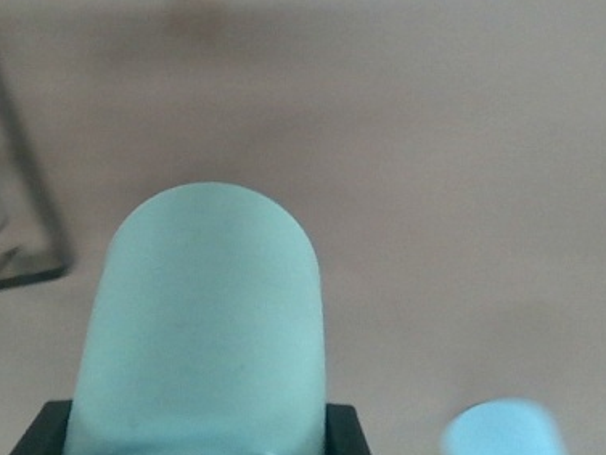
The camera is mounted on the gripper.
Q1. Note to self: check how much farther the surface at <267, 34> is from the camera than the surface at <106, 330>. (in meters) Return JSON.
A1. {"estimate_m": 0.180}

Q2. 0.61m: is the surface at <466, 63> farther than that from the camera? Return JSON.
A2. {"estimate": false}

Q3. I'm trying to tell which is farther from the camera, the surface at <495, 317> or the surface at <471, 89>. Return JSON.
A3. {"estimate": "surface at <495, 317>"}

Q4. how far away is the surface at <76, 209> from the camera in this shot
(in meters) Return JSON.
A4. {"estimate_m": 0.370}

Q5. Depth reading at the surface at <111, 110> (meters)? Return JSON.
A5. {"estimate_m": 0.343}

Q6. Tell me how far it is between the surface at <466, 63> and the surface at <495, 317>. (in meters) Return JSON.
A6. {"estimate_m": 0.170}

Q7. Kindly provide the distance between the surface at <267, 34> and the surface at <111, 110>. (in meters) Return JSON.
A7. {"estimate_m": 0.098}

